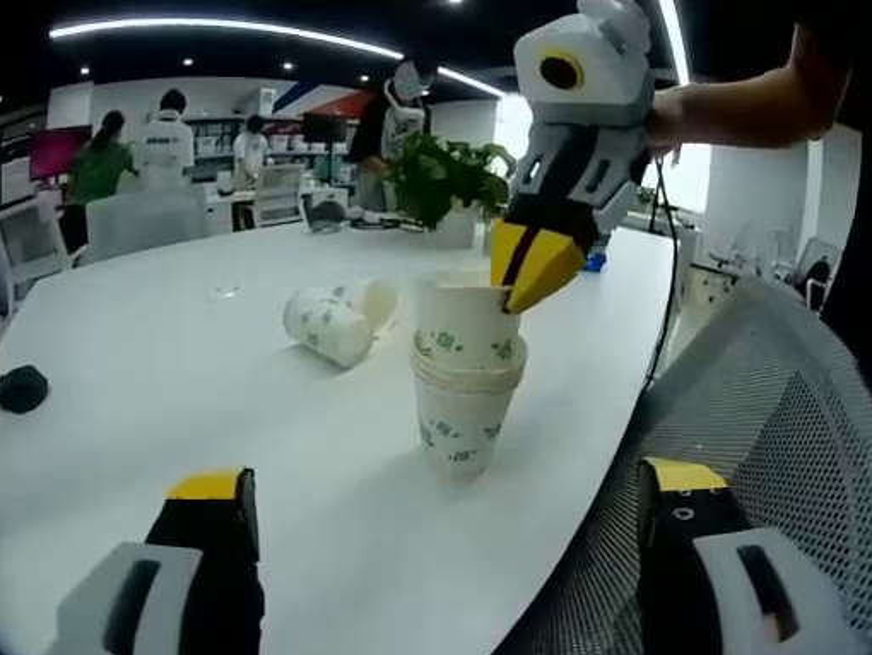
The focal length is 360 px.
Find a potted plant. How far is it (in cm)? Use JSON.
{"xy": [445, 182], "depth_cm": 83.1}
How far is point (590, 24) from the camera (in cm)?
14.4
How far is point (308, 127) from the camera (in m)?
3.664
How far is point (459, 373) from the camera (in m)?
0.194
